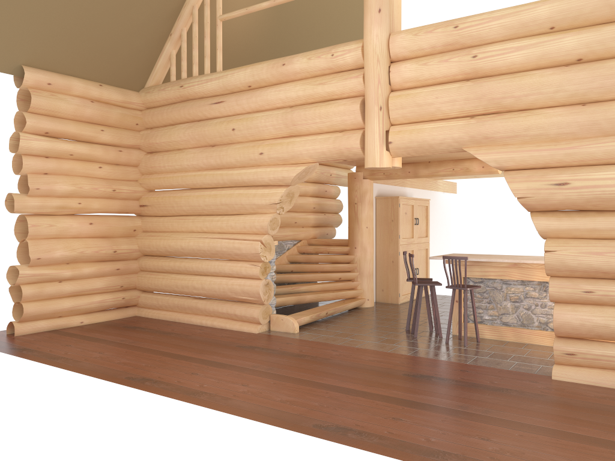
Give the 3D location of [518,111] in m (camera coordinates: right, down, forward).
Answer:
(2.61, -1.48, 6.59)

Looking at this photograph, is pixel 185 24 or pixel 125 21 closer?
pixel 125 21

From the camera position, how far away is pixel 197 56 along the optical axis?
9851mm

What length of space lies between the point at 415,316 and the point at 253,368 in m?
3.19

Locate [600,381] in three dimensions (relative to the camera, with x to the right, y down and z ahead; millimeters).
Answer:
(3249, 1676, 5910)

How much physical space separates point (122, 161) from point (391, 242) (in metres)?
5.93

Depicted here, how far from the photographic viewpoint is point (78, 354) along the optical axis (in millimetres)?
7393

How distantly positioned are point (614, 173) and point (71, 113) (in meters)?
8.33

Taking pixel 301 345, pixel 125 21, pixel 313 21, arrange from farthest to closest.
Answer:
pixel 313 21
pixel 125 21
pixel 301 345

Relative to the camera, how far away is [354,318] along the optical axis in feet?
33.2

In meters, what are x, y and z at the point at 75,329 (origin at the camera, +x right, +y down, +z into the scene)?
(-3.97, 1.70, 9.10)

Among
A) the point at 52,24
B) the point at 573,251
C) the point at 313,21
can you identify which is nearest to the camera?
the point at 573,251

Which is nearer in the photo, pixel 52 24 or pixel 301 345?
pixel 301 345

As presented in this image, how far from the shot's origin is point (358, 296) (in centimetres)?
1141

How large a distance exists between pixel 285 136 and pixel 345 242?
12.6ft

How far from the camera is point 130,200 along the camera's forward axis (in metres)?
10.4

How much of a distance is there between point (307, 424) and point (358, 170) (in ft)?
24.2

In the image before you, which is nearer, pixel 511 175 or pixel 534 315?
pixel 511 175

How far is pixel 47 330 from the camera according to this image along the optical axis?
9.00m

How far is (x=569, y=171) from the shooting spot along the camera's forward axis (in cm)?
615

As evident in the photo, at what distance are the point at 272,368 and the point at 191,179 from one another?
4.37 m

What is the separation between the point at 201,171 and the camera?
31.5 ft

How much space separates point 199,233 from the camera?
9692 millimetres
